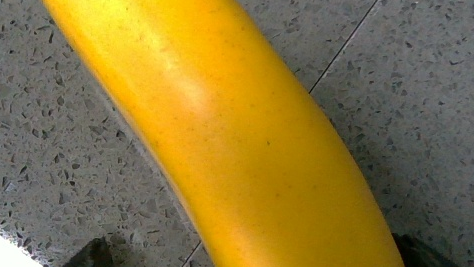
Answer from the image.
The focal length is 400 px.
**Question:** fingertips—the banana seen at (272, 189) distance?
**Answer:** 0.033 m

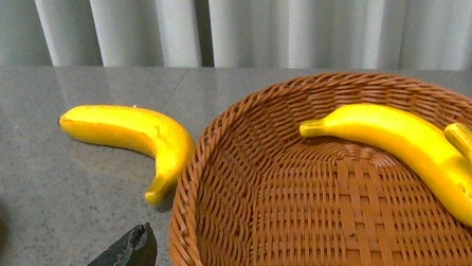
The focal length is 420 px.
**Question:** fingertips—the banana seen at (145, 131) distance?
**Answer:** 0.324 m

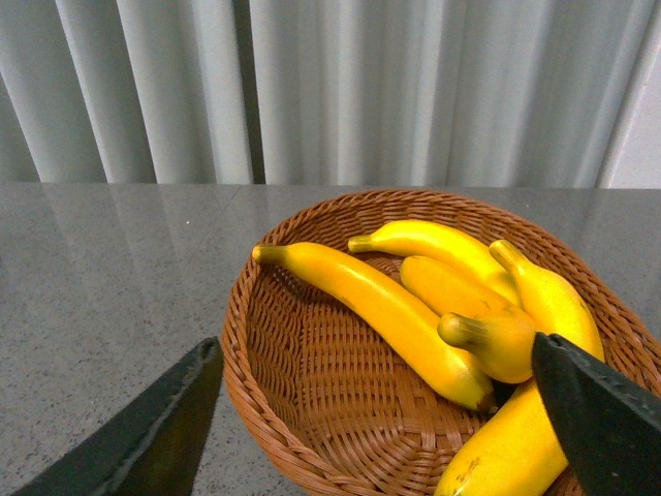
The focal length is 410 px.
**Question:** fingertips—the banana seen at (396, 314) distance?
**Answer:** 0.195 m

